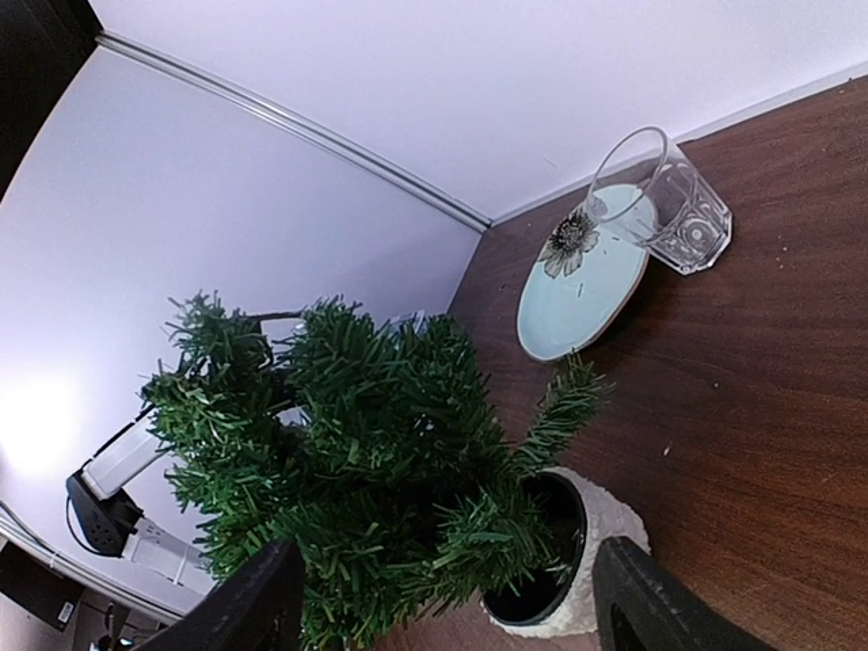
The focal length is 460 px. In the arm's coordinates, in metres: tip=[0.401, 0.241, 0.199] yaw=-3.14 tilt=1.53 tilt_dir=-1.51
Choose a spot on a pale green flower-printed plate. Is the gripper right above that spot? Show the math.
Pale green flower-printed plate: pixel (564, 311)
Where the gripper would land: (785, 627)
Gap right in the picture ~ -0.028 m
Gap up in the picture ~ 0.347 m
Picture right, in the arm's axes = (cos(yaw), sin(yaw)) = (cos(-3.14), sin(-3.14)) = (-1.000, -0.002)
Picture up, in the arm's axes = (-sin(yaw), cos(yaw)) = (0.002, -1.000)
Move = gap right * picture right + gap up * picture up = -0.028 * (-1.000, -0.002) + 0.347 * (0.002, -1.000) = (0.029, -0.347) m
Target = tip + move = (0.401, 0.241) + (0.029, -0.347) = (0.430, -0.106) m
Length of the move = sqrt(0.029**2 + (-0.347)**2) = 0.348 m
Lined up (within 0.02 m)? 0.348 >= 0.02, so no
